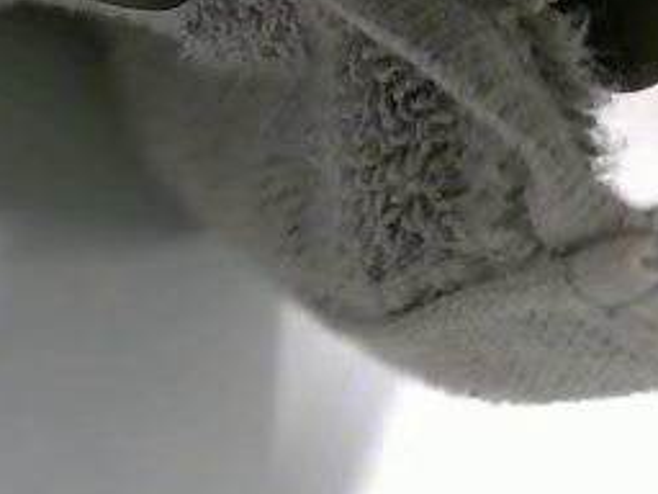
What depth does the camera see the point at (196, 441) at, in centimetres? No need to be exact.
Somewhere near 22 cm.

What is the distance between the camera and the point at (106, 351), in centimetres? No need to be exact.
Maybe 22 cm.

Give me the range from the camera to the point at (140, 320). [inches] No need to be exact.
9 in, roughly.

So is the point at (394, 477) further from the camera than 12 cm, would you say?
yes

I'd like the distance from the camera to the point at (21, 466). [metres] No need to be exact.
It's 0.19 m away.

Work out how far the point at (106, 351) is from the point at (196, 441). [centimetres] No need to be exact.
Somewhere around 3 cm.

